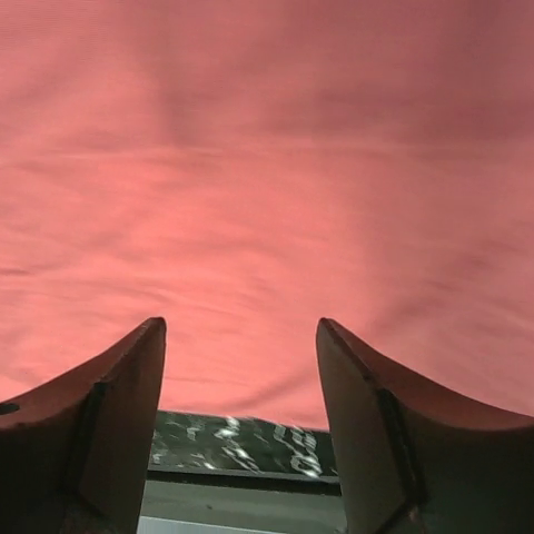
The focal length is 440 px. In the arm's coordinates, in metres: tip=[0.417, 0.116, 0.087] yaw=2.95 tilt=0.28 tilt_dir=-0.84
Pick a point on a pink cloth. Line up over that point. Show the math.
Pink cloth: pixel (241, 169)
Where the gripper would land: (278, 204)
Gap right in the picture: about -0.018 m
Gap up in the picture: about 0.018 m
Picture right, in the arm's axes = (cos(yaw), sin(yaw)) = (cos(2.95), sin(2.95)) = (-0.982, 0.190)
Picture up, in the arm's axes = (-sin(yaw), cos(yaw)) = (-0.190, -0.982)
Move = gap right * picture right + gap up * picture up = -0.018 * (-0.982, 0.190) + 0.018 * (-0.190, -0.982) = (0.014, -0.021) m
Target = tip + move = (0.417, 0.116) + (0.014, -0.021) = (0.431, 0.095) m
Distance to move = sqrt(0.014^2 + (-0.021)^2) = 0.025 m
Already lined up (within 0.02 m)? 0.025 >= 0.02, so no
